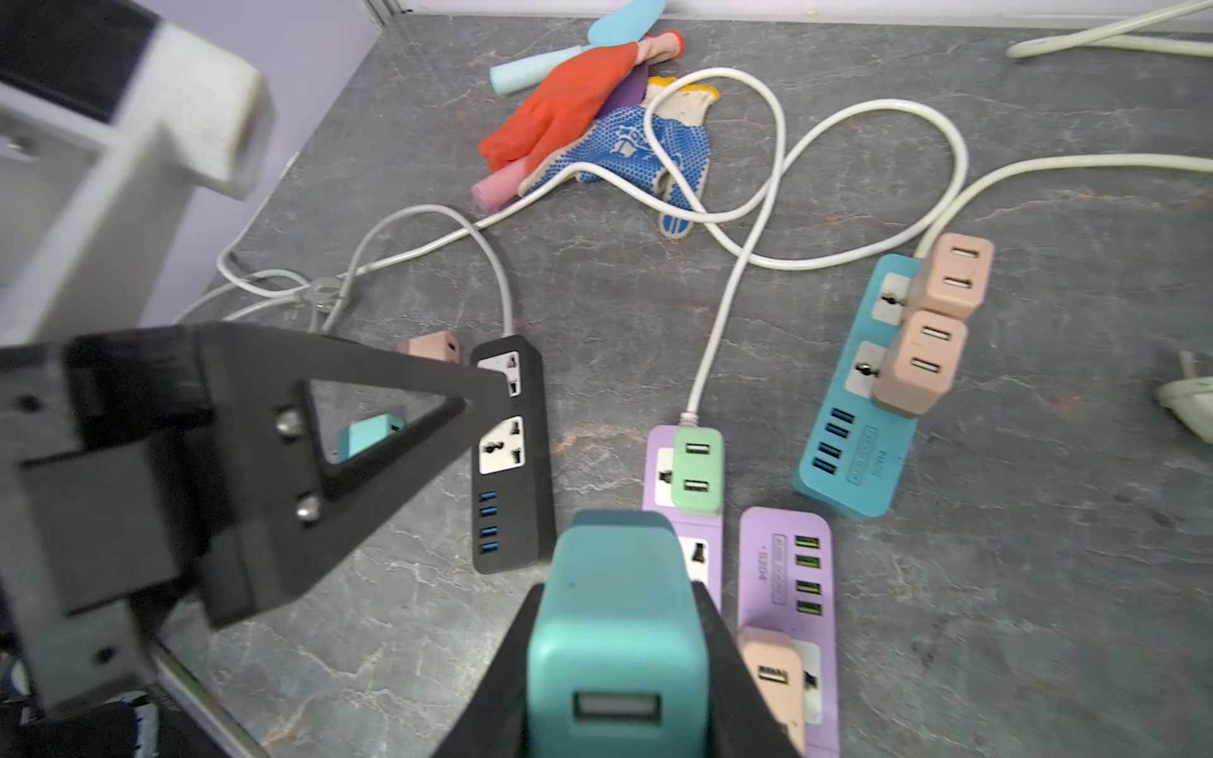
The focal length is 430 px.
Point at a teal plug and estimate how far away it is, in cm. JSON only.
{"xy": [616, 654], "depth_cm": 5.9}
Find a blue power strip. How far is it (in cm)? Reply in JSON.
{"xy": [848, 472], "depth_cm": 24.7}
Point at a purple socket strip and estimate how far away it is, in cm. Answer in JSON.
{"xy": [785, 559], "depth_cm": 24.0}
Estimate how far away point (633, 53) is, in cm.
40.4
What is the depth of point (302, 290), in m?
0.427
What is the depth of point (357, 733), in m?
0.294
